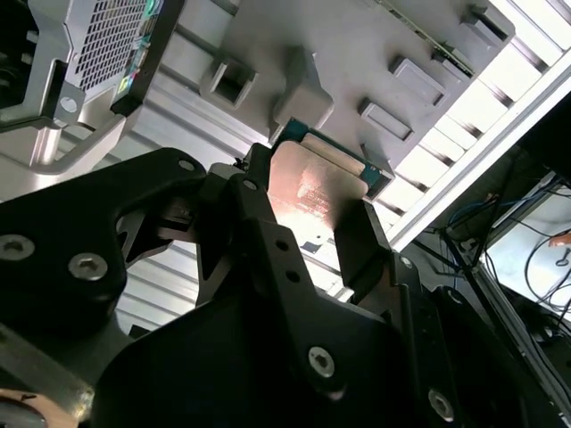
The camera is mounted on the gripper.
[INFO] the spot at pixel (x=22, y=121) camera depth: 0.20 m
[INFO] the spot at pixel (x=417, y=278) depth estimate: 0.11 m
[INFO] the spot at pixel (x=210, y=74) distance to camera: 0.34 m
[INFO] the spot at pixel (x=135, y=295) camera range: 0.51 m
